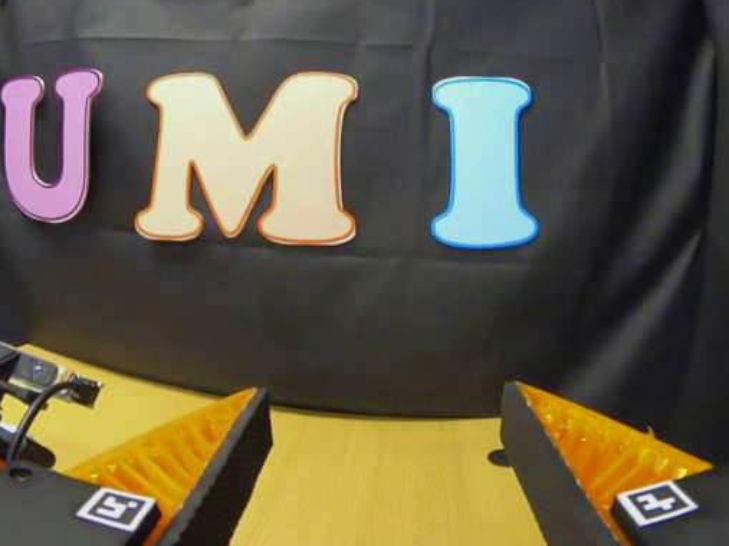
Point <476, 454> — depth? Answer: 75 centimetres.
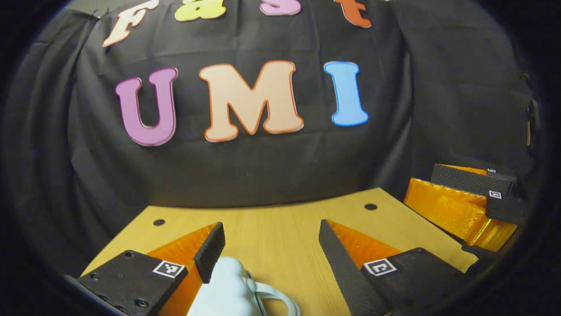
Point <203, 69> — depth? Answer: 52 centimetres.
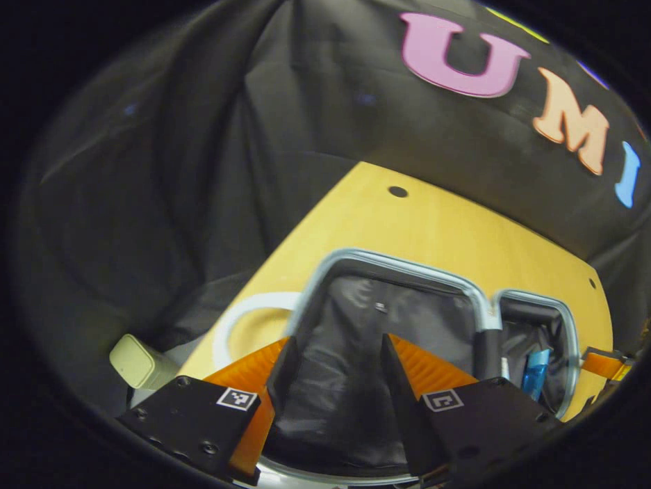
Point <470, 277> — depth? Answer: 34 centimetres.
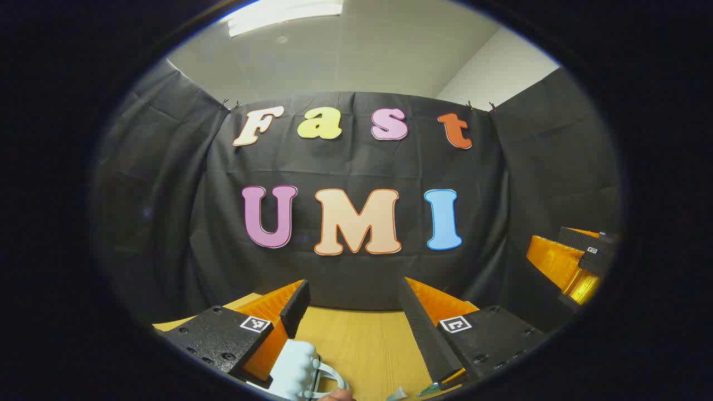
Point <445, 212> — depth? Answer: 69 centimetres.
